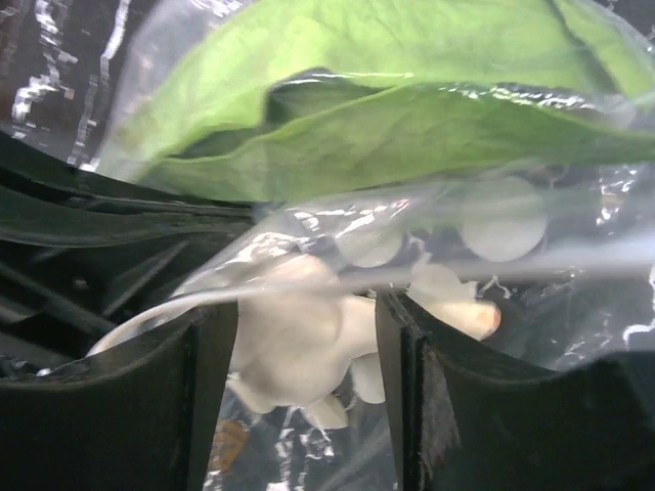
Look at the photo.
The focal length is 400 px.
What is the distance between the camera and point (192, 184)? Point (192, 184) appears at a camera distance of 18.3 cm.
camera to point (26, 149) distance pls The range from the camera to point (26, 149) is 15.4 cm.
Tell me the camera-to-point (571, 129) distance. Relative to the camera, point (571, 129) sits at a depth of 13.0 cm.
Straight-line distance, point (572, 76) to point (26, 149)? A string stretched from point (572, 76) to point (26, 149) would measure 19.9 cm.
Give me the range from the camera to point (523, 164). The range from the camera to point (523, 164) is 14.3 cm.
